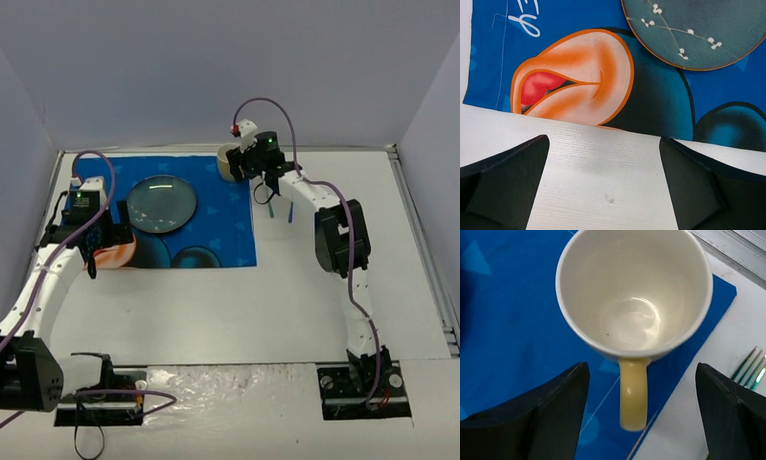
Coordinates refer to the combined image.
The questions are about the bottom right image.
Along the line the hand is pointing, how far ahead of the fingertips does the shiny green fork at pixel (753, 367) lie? 1.8 inches.
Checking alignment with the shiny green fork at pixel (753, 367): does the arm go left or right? Right.
